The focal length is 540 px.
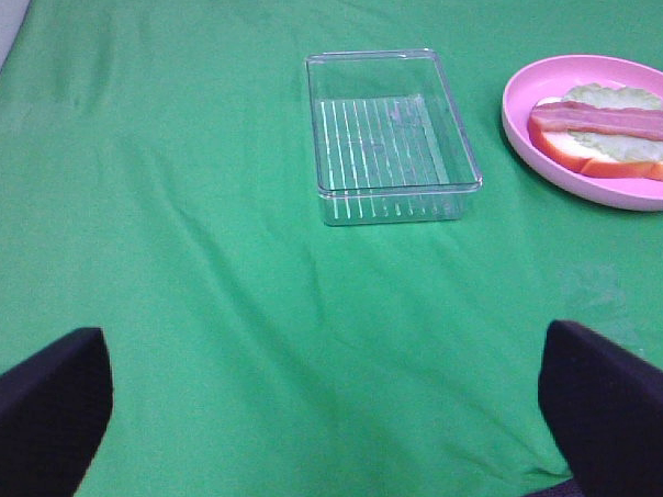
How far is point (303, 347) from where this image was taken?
39.5 centimetres

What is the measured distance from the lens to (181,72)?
0.586 m

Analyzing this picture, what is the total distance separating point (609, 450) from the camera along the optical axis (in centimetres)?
10.0

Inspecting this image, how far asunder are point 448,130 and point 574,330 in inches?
16.12

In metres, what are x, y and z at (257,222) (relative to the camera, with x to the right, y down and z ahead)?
(-0.064, -0.023, 0.463)

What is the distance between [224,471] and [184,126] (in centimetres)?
33.1

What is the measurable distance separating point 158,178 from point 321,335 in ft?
0.709

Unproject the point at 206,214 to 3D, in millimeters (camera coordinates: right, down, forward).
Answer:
(-108, -30, 466)

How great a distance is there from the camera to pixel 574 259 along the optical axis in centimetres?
45.1

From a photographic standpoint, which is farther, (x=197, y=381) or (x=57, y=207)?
(x=57, y=207)

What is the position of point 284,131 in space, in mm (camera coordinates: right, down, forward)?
(-47, -117, 534)

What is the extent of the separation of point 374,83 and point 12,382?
0.520 metres

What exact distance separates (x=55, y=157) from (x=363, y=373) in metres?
0.350

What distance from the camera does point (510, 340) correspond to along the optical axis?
404 mm

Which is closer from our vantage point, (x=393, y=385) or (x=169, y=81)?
(x=393, y=385)

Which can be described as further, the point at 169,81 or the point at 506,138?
the point at 169,81

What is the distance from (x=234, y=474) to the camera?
34.3 centimetres

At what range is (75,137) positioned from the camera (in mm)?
520

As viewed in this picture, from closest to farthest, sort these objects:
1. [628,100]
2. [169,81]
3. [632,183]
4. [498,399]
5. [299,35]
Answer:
[498,399] < [632,183] < [628,100] < [169,81] < [299,35]

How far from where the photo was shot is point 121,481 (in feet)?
1.115

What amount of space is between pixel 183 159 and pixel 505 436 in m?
0.355

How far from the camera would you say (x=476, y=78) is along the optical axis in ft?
1.955

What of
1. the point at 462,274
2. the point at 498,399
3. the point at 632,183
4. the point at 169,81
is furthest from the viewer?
the point at 169,81
